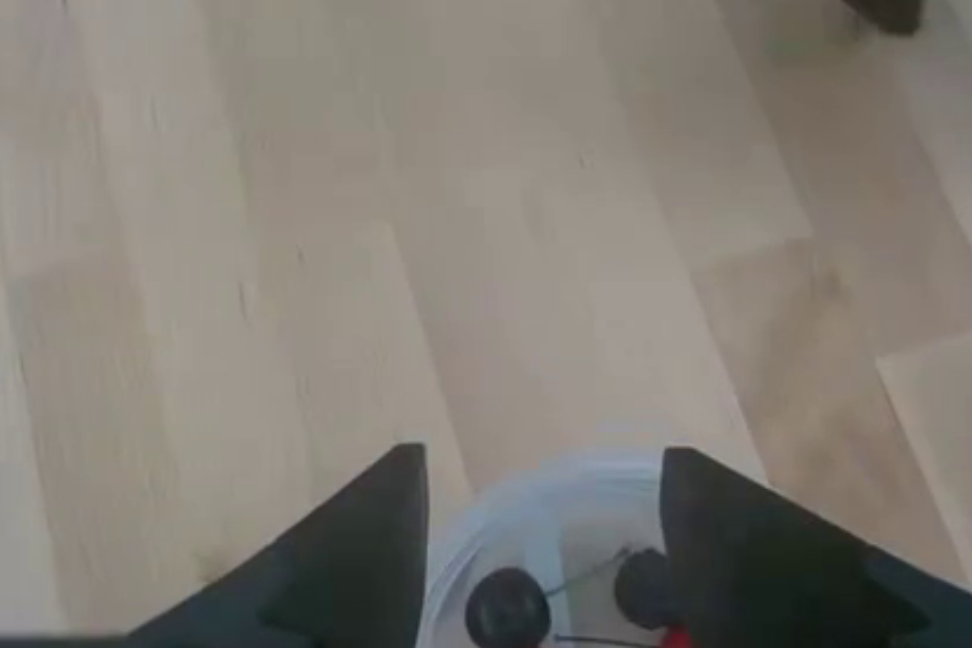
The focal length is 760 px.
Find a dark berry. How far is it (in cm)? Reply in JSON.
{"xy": [642, 581], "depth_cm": 23.4}
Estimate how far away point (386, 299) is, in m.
0.266
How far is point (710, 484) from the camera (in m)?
0.090
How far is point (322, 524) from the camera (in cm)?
7.9
